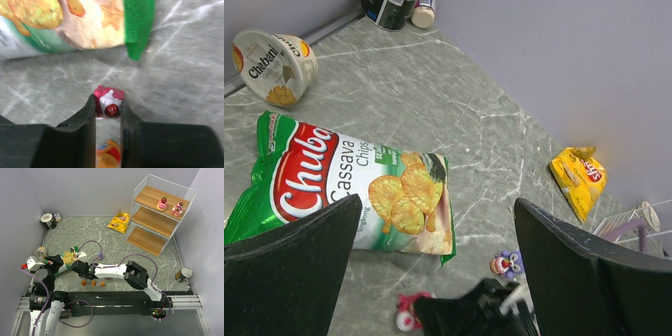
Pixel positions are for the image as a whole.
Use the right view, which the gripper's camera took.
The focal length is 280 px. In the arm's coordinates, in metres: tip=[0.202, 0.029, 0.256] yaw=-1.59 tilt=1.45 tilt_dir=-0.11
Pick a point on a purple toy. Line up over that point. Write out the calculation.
Purple toy: pixel (507, 265)
Spot straight below the gripper: (324, 271)
Offset right in the picture: about 0.274 m
Offset up in the picture: about 0.037 m
Picture right, in the arm's axes = (cos(yaw), sin(yaw)) = (cos(-1.59), sin(-1.59)) = (-0.019, -1.000)
Picture up, in the arm's axes = (-sin(yaw), cos(yaw)) = (1.000, -0.019)
Move = offset right * picture right + offset up * picture up = 0.274 * (-0.019, -1.000) + 0.037 * (1.000, -0.019) = (0.032, -0.275) m
New position = tip + move = (0.202, 0.029) + (0.032, -0.275) = (0.234, -0.246) m
Length of the move = sqrt(0.032^2 + (-0.275)^2) = 0.277 m
Already lined up (within 0.02 m)? 0.277 >= 0.02, so no
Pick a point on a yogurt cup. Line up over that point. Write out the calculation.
Yogurt cup: pixel (274, 64)
Spot straight below the gripper: (324, 271)
Offset right in the picture: about -0.127 m
Offset up in the picture: about 0.225 m
Picture right, in the arm's axes = (cos(yaw), sin(yaw)) = (cos(-1.59), sin(-1.59)) = (-0.019, -1.000)
Picture up, in the arm's axes = (-sin(yaw), cos(yaw)) = (1.000, -0.019)
Move = offset right * picture right + offset up * picture up = -0.127 * (-0.019, -1.000) + 0.225 * (1.000, -0.019) = (0.227, 0.123) m
New position = tip + move = (0.202, 0.029) + (0.227, 0.123) = (0.429, 0.152) m
Length of the move = sqrt(0.227^2 + 0.123^2) = 0.258 m
Already lined up (within 0.02 m)? 0.258 >= 0.02, so no
